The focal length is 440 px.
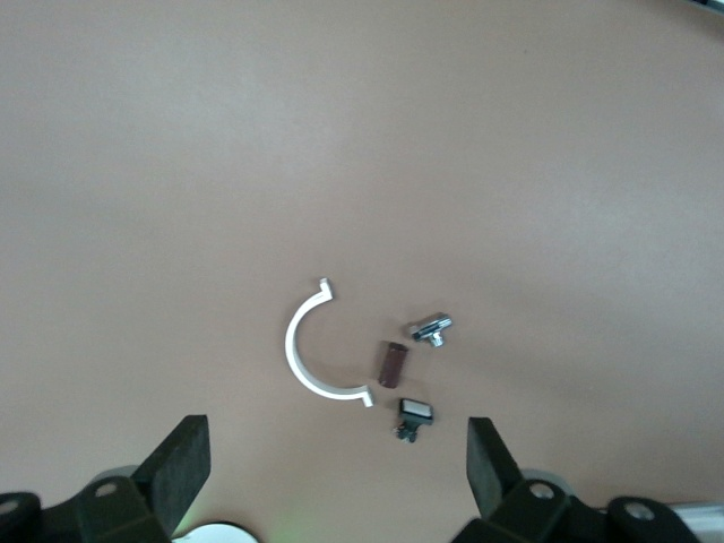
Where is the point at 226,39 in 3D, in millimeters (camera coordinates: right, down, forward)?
(-182, -311, 570)

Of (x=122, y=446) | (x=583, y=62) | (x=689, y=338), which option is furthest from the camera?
(x=122, y=446)

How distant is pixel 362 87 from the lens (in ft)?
1.901

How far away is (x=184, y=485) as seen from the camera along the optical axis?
0.132 meters

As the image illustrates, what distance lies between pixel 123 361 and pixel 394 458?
44.2 cm

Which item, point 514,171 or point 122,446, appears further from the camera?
point 122,446

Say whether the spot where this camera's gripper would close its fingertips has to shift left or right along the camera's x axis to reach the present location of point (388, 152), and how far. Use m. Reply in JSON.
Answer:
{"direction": "right", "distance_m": 0.042}

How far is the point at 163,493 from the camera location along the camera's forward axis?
118mm

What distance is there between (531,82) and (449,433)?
518mm

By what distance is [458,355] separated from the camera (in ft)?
2.137

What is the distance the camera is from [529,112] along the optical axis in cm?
58.3

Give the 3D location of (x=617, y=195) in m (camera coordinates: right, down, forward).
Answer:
(0.348, -0.112, 0.602)

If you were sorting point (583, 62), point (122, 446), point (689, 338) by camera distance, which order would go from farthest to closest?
1. point (122, 446)
2. point (689, 338)
3. point (583, 62)

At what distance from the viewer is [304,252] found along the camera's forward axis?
62.4 centimetres

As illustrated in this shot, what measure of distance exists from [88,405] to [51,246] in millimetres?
251

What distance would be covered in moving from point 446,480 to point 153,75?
28.73 inches

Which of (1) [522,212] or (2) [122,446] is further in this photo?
(2) [122,446]

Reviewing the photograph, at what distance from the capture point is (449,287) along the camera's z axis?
63.1 cm

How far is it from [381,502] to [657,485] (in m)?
0.440

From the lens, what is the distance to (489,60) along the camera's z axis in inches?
22.46

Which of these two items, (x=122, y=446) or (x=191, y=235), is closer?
(x=191, y=235)

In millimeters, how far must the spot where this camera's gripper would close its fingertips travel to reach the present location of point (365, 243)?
469

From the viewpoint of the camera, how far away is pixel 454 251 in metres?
0.621

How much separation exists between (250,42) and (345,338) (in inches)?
16.69

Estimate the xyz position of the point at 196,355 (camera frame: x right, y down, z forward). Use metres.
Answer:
(-0.255, 0.119, 0.657)

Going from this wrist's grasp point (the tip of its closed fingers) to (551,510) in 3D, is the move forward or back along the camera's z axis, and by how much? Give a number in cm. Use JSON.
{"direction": "back", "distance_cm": 6.7}

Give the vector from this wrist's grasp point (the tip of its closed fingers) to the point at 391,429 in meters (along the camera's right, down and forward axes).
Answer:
(0.051, 0.174, 0.512)
